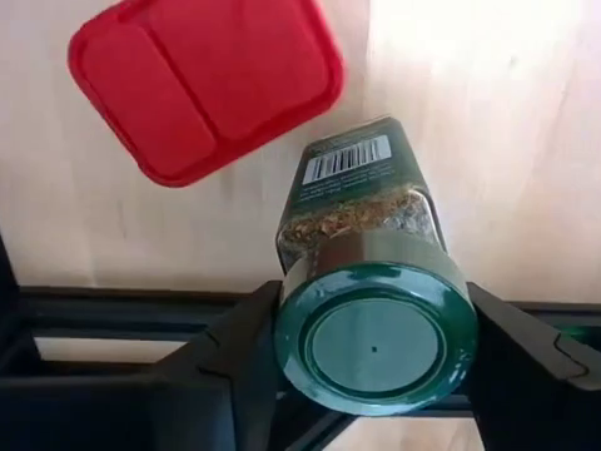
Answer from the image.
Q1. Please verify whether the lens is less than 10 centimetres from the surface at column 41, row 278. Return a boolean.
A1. false

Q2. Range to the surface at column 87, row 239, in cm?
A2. Its depth is about 22.1 centimetres.

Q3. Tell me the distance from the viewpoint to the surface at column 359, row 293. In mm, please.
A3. It's about 77 millimetres away.

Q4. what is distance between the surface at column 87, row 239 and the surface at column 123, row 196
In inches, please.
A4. About 1.4 inches, straight-line.

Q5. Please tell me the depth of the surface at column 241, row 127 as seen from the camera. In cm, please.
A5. 11.0 centimetres.

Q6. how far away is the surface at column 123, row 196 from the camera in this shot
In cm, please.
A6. 20.9 centimetres from the camera.

